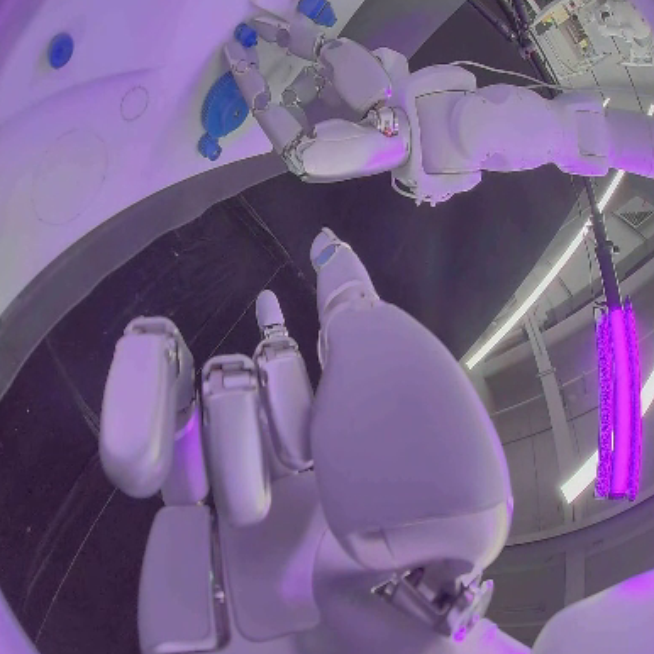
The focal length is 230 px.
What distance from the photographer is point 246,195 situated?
857mm

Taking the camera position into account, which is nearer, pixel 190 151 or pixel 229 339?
pixel 190 151

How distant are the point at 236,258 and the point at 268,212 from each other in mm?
212

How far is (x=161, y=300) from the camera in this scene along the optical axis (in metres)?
0.607

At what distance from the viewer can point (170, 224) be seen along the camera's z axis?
0.814ft

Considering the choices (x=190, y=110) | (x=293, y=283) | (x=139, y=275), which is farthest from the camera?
(x=293, y=283)

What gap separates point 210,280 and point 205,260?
0.064 m

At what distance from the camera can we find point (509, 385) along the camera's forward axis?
7.219 ft

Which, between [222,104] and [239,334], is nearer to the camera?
[222,104]

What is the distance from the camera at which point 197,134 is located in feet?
0.600

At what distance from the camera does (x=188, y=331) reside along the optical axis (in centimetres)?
65.3

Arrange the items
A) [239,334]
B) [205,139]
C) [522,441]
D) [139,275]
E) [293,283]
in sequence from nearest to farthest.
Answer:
[205,139] → [139,275] → [239,334] → [293,283] → [522,441]

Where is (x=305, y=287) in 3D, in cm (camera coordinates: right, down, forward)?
(-9.6, -14.3, 101.9)

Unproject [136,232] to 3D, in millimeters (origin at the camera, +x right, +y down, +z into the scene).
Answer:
(-213, -85, 196)

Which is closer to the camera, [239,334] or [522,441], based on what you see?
[239,334]

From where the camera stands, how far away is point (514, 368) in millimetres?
2224

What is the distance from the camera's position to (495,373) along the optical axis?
8.053 feet

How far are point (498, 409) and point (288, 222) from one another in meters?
2.805

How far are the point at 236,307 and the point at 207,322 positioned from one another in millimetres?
118

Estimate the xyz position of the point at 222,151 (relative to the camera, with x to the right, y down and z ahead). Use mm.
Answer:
(-133, -177, 241)

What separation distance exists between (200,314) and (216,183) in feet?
1.640

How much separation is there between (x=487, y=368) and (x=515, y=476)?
126.9 centimetres

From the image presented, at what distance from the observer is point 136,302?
55.1cm
